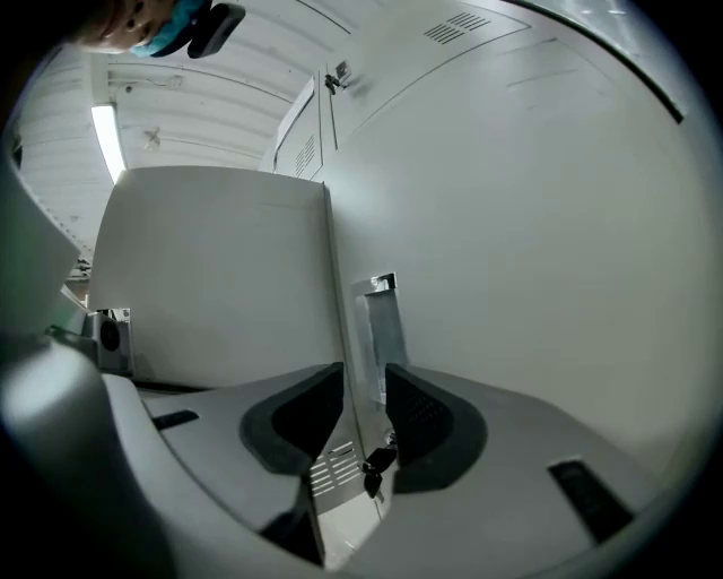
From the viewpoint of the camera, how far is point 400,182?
12.6 centimetres

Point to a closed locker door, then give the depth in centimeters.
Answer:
(519, 225), 7.2 centimeters

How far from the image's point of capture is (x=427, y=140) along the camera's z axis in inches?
4.17

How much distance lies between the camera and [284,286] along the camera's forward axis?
0.518ft

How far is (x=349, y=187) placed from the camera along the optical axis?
17.0 cm

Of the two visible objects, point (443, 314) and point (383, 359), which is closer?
point (443, 314)

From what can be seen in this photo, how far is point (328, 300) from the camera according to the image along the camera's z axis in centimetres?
18.2

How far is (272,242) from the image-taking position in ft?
0.520

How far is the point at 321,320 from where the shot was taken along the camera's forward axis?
174 millimetres

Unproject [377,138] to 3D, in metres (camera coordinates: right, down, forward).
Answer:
(0.014, -0.147, 0.140)

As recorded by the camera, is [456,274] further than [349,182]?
No

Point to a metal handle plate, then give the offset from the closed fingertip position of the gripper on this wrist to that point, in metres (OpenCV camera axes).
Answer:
(382, 321), offset (0.022, -0.022, 0.035)

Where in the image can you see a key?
(376, 464)

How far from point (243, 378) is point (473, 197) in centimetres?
23.3

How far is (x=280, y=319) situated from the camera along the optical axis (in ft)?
0.493

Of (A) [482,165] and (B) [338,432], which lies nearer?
(A) [482,165]

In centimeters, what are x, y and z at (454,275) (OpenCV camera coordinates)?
(5.7, -0.6, 10.0)

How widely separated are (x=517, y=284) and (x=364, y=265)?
11.8 cm

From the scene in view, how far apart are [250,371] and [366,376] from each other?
110 millimetres

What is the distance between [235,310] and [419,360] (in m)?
0.158
